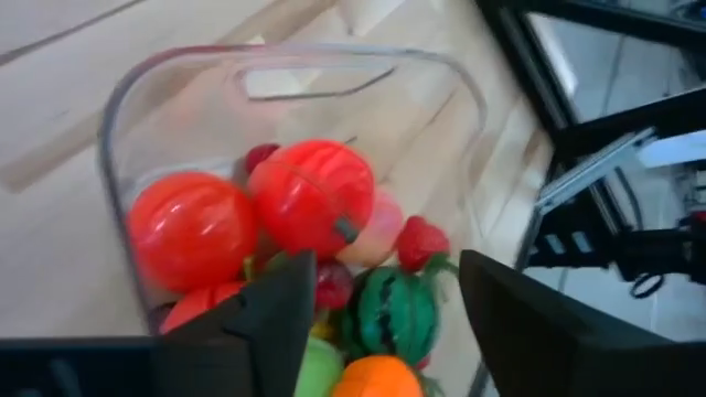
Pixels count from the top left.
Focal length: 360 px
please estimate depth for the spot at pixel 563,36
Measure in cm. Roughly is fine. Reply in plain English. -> The camera sees the spot at pixel 563,36 at a depth of 50 centimetres.
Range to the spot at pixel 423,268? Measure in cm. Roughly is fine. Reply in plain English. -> The z-distance from the camera to the spot at pixel 423,268 is 21 centimetres.
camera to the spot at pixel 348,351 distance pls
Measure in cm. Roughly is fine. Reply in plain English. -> Measured from the camera, the spot at pixel 348,351 is 19 centimetres away.
